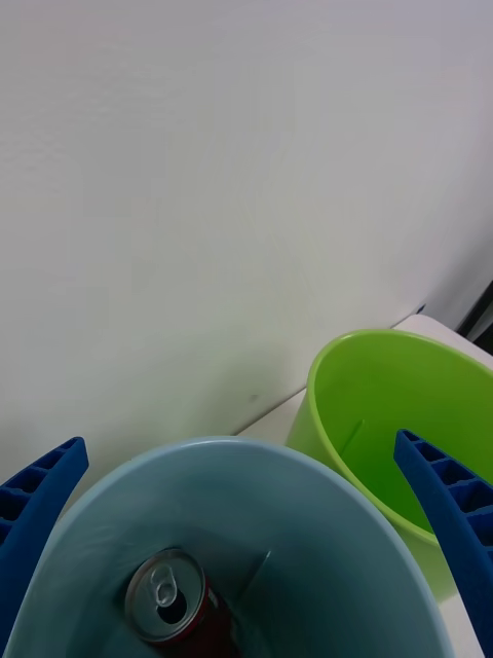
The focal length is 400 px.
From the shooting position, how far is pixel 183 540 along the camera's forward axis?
0.261 meters

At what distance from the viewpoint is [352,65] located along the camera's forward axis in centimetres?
25.5

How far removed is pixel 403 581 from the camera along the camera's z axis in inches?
7.10

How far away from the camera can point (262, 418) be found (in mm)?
505

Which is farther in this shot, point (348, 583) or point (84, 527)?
point (348, 583)

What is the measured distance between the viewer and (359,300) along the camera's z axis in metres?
0.515

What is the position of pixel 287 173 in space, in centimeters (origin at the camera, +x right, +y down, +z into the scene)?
(2.8, -10.7, 27.3)

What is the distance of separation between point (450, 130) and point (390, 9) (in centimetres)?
19.5

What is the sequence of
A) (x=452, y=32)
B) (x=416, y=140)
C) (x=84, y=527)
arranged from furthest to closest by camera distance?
(x=416, y=140), (x=452, y=32), (x=84, y=527)

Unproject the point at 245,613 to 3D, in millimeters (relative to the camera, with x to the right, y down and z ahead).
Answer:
(1, 207, 294)

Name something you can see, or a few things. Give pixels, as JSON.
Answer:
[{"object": "can", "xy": [174, 612]}]

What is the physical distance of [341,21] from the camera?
22.7 centimetres

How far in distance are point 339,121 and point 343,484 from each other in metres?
0.236

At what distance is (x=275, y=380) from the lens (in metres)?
0.470

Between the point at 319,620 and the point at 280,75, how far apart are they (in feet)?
1.028

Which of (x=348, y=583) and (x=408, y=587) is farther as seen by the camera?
(x=348, y=583)

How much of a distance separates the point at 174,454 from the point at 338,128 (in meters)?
0.241

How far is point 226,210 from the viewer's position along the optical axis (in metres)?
0.254
